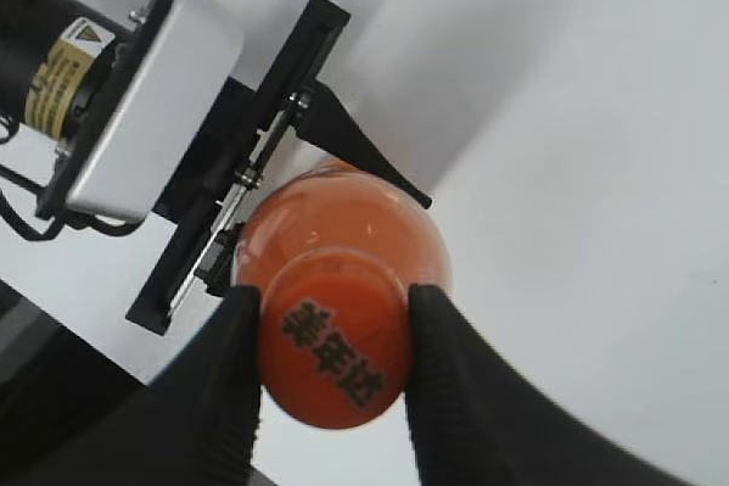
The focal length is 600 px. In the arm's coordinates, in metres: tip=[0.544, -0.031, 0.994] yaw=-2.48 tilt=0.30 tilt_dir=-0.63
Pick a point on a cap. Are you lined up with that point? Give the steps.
Cap: at (337, 333)
Going straight down, the gripper lands at: (336, 331)
Offset right in the picture ≈ 0.001 m
Offset up in the picture ≈ 0.005 m
Picture right, in the arm's axes = (cos(yaw), sin(yaw)) = (cos(-2.48), sin(-2.48)) = (-0.789, -0.614)
Picture up, in the arm's axes = (-sin(yaw), cos(yaw)) = (0.614, -0.789)
Move = offset right · picture right + offset up · picture up = 0.001 · (-0.789, -0.614) + 0.005 · (0.614, -0.789) = (0.002, -0.005) m
New position = tip + move = (0.544, -0.031) + (0.002, -0.005) = (0.546, -0.036) m
Distance to move = √(0.002² + (-0.005)²) = 0.005 m
Lined up (within 0.02 m)? 0.005 < 0.02, so yes
